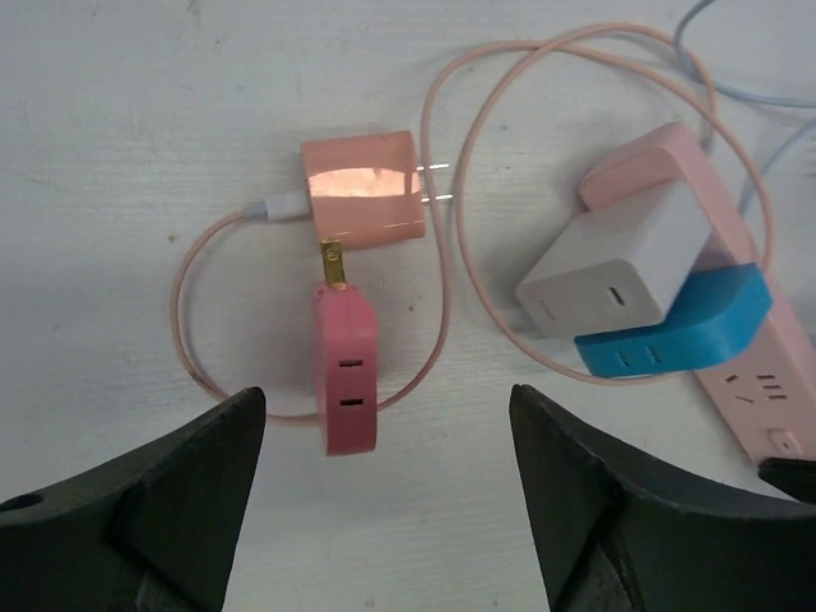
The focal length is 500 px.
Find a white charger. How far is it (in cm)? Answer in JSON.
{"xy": [612, 273], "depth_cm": 16.8}
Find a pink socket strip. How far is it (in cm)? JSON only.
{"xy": [752, 370], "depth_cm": 22.8}
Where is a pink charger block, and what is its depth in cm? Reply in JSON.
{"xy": [364, 190], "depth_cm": 18.4}
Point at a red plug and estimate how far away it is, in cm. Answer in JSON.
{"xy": [347, 370], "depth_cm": 15.3}
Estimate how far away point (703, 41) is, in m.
0.236
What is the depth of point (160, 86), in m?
0.188
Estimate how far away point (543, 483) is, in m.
0.111
